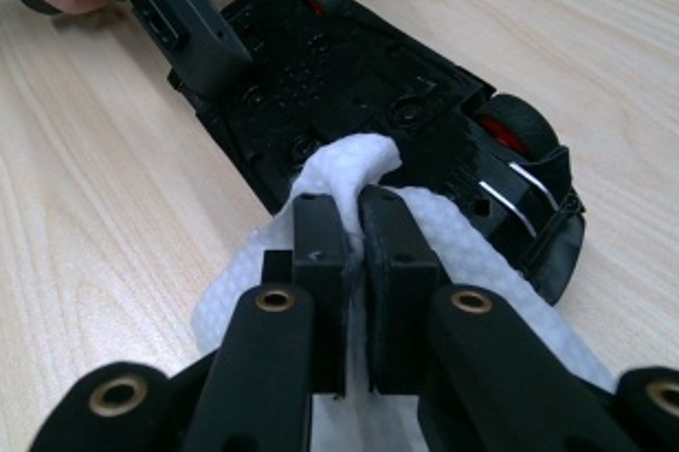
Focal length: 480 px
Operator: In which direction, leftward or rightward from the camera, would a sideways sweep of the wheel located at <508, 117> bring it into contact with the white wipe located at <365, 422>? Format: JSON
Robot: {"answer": "leftward"}
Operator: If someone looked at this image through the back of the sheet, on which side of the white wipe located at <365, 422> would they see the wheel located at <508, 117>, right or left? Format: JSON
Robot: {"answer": "left"}
